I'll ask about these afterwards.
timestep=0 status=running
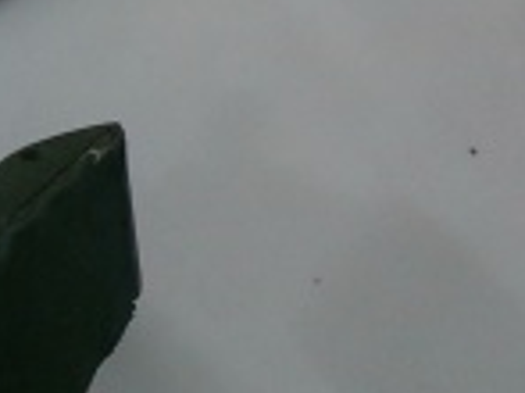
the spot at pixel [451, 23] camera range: 14.0 cm.
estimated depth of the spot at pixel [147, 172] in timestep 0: 14.3 cm.
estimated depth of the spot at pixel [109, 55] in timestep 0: 15.6 cm.
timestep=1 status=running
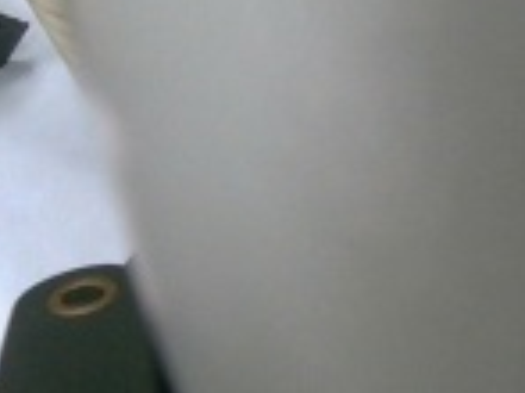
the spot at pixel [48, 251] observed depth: 25.7 cm.
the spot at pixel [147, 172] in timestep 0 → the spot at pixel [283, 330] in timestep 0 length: 3.8 cm.
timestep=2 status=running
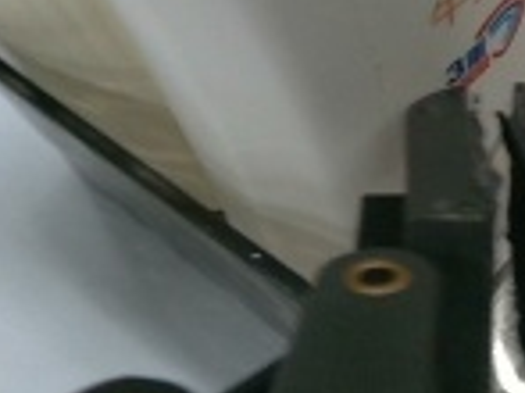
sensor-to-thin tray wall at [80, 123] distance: 13.5 cm.
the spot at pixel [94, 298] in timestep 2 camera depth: 20.6 cm.
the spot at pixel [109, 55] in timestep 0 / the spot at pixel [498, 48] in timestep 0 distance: 7.4 cm.
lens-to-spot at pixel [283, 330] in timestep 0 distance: 12.6 cm.
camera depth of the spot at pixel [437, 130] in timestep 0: 13.3 cm.
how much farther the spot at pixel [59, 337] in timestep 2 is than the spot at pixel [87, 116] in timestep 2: 6.7 cm.
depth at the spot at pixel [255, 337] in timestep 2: 19.0 cm.
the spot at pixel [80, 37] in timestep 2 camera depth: 13.4 cm.
